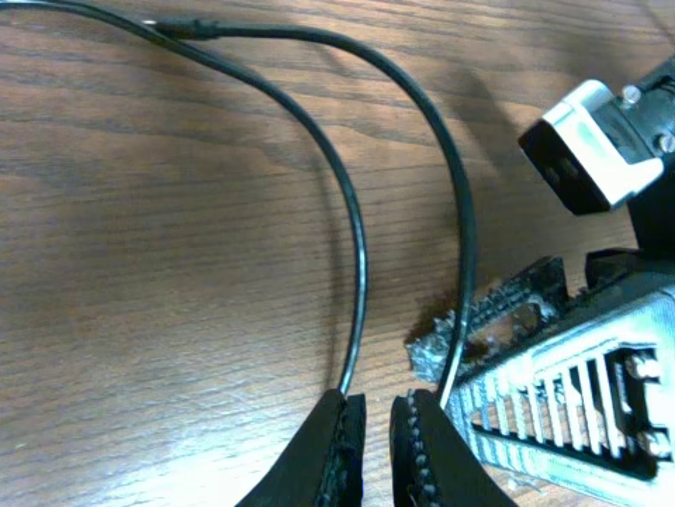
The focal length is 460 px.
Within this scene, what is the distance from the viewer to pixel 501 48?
9.78 inches

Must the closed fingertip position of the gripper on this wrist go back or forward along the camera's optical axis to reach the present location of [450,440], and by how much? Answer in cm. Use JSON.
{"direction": "back", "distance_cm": 2.5}

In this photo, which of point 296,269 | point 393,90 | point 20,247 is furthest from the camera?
point 393,90

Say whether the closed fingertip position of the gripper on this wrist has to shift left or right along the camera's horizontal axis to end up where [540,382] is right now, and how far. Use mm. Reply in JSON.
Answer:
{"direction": "right", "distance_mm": 51}

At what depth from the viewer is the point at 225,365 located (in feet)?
0.575

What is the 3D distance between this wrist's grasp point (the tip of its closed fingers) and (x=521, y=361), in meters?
0.052

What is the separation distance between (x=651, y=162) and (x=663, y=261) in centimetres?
3.3

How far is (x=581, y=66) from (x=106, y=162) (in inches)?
10.53

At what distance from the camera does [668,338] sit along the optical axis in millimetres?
106

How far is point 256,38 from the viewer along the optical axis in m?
0.199

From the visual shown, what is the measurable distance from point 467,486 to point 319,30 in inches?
7.94

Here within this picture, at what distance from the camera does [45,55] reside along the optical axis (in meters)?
0.171

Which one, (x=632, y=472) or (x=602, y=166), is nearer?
(x=632, y=472)

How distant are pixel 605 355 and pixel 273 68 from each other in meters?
0.168

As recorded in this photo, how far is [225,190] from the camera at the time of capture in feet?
0.607

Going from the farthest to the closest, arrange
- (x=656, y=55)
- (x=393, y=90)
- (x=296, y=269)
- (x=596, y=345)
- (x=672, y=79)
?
(x=656, y=55) → (x=393, y=90) → (x=296, y=269) → (x=672, y=79) → (x=596, y=345)

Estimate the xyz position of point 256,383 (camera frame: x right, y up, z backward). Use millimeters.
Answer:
(-30, -50, -178)

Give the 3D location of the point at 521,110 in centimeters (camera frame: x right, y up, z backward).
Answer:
(10.3, 8.0, -24.7)

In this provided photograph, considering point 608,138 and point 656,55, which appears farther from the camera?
point 656,55

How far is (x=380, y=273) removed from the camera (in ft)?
0.664

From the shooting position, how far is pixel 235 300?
18.0 cm

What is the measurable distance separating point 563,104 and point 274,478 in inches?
5.53

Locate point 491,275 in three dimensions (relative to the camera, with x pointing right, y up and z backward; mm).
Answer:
(77, -11, -223)

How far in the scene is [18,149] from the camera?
6.44 inches

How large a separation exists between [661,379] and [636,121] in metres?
0.080

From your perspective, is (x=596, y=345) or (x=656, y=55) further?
(x=656, y=55)

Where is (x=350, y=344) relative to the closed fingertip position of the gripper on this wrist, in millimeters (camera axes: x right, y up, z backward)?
(-2, -4, -97)
